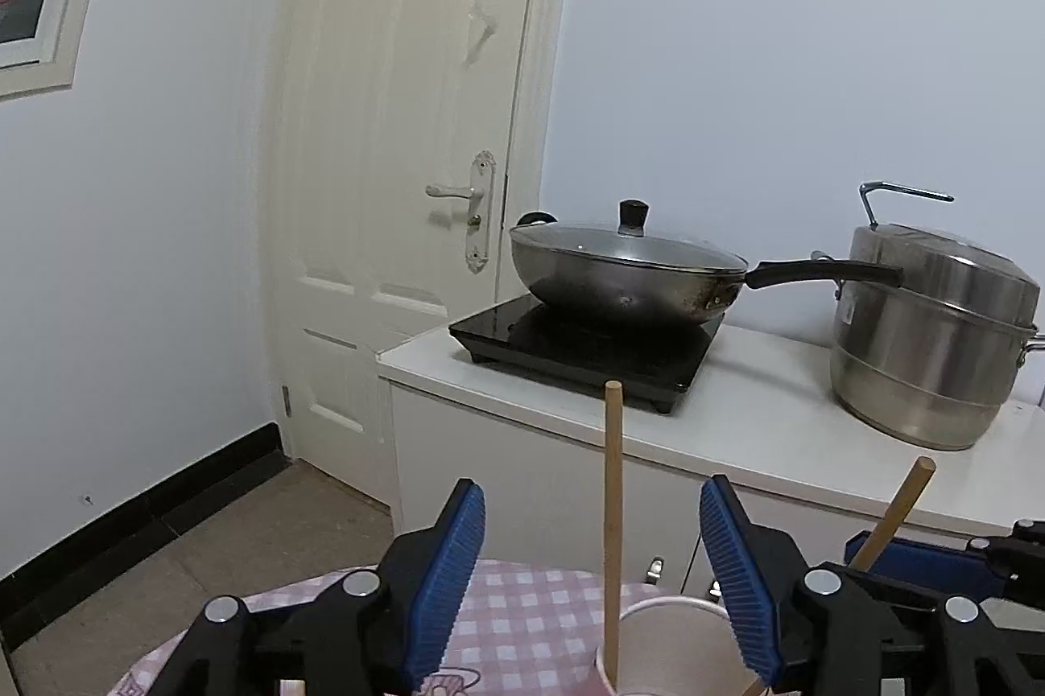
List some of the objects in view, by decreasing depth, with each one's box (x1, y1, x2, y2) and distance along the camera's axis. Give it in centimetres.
1. black induction cooker: [449, 294, 722, 414]; 52.6 cm
2. white cabinet: [392, 385, 701, 593]; 51.3 cm

